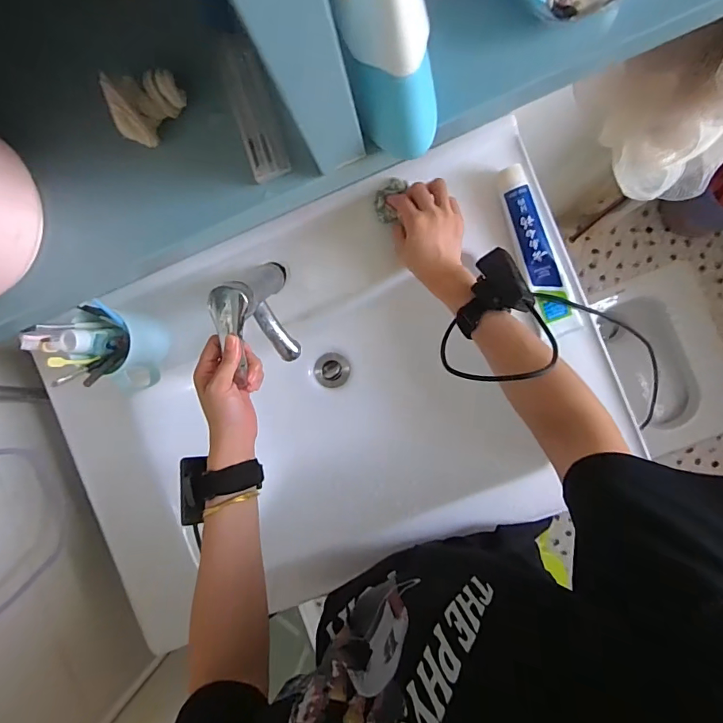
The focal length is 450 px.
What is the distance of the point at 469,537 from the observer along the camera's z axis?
1.739 feet

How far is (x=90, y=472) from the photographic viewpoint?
0.61 m

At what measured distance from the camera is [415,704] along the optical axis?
265 millimetres

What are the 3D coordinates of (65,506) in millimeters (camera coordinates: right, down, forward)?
(-423, 208, 639)

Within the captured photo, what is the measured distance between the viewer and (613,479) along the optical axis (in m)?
0.33

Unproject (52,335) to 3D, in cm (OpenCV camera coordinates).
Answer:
(-34.3, -2.9, 49.6)

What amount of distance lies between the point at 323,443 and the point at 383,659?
40.8 centimetres

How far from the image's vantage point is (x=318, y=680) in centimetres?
31.6

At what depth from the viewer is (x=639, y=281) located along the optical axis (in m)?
1.33

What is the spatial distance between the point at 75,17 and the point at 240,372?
32.3 centimetres

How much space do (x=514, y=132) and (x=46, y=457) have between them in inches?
30.54

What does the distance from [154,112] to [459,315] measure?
0.38m

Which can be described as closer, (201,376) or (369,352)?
(201,376)

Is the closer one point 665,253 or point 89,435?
point 89,435

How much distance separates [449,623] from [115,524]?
51.9 cm

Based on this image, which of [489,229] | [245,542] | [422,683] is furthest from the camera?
[489,229]

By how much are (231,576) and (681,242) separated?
1.47m

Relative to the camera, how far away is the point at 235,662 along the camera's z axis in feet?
1.31

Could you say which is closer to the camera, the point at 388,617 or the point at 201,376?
the point at 388,617

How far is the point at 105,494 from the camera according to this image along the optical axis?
62.0cm

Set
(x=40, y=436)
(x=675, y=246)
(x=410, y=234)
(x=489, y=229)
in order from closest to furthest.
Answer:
(x=410, y=234)
(x=489, y=229)
(x=40, y=436)
(x=675, y=246)

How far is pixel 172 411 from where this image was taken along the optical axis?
0.65m

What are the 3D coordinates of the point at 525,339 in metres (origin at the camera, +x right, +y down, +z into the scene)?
(0.167, -0.022, 0.455)
